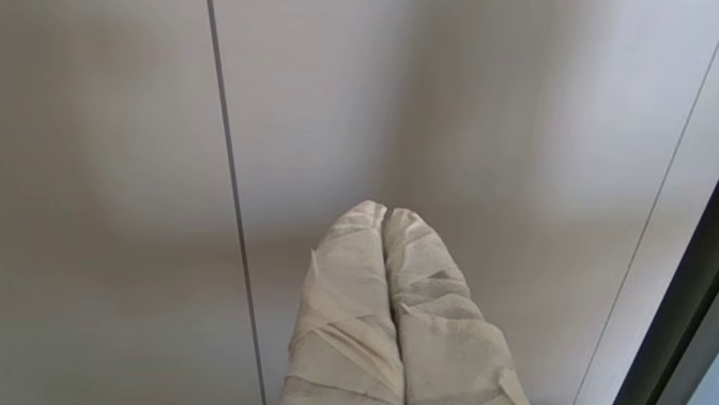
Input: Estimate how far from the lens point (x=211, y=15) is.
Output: Around 56.4cm
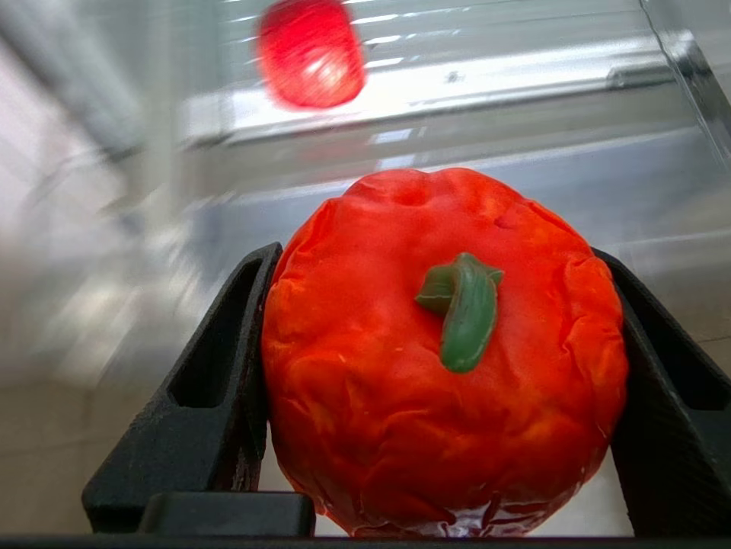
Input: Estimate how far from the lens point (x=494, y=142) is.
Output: Around 44.4cm
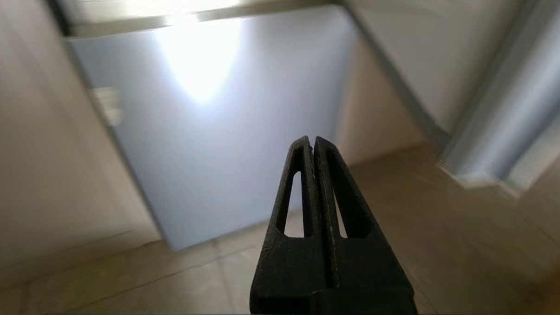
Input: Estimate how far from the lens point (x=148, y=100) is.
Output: Around 66.7cm
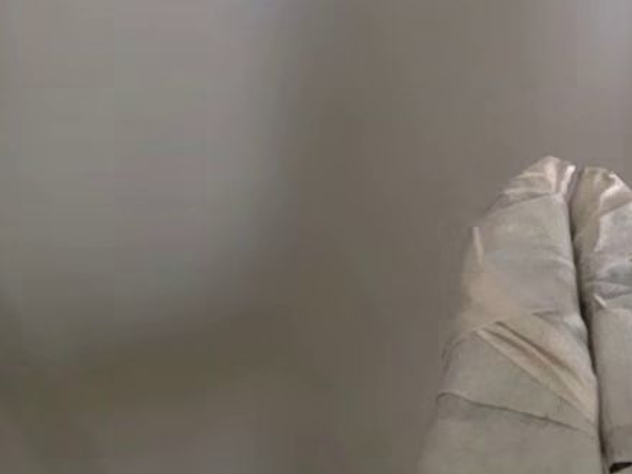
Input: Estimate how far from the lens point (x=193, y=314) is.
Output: Around 63.4cm
